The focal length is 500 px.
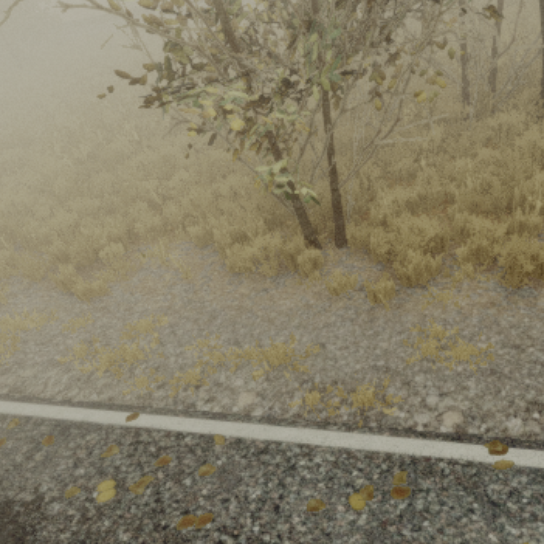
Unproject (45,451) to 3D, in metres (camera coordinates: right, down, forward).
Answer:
(-2.07, 1.71, 4.81)

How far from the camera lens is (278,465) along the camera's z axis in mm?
3910

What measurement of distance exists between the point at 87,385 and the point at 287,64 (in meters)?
4.20

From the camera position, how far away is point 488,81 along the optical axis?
30.1 feet

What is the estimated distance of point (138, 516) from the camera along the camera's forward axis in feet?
12.7

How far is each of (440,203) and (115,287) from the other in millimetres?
4925

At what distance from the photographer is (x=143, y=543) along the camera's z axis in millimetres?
3636

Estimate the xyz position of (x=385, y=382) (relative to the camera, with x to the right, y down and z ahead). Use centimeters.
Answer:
(106, 103, 442)

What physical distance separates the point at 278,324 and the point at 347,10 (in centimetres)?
354

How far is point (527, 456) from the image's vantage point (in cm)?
333

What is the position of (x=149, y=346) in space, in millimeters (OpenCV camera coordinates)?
(-1401, 920, 6095)

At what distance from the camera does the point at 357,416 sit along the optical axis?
4.27m

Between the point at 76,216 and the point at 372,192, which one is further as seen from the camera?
the point at 76,216

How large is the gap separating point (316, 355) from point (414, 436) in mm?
1572

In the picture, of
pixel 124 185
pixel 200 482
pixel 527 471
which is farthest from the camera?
pixel 124 185

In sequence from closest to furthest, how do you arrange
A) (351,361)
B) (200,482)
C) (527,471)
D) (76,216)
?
(527,471), (200,482), (351,361), (76,216)

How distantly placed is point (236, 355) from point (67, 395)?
1.88m

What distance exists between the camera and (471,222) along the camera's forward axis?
5754mm

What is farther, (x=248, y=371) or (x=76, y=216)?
(x=76, y=216)

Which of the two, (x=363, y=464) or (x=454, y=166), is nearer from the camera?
(x=363, y=464)

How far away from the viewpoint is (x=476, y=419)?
3.87 metres

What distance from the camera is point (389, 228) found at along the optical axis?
6.36 m

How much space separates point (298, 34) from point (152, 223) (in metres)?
3.85
